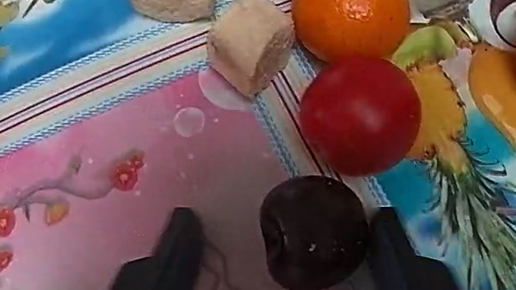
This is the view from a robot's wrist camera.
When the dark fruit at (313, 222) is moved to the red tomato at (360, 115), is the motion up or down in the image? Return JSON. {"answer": "up"}
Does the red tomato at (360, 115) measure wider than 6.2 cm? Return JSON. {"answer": false}
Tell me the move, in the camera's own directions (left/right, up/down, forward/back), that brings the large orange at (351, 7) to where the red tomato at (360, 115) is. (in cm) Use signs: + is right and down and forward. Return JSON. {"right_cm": 0.0, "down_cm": 2.9, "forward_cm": -1.2}
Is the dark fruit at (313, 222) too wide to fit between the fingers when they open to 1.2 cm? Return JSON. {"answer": true}
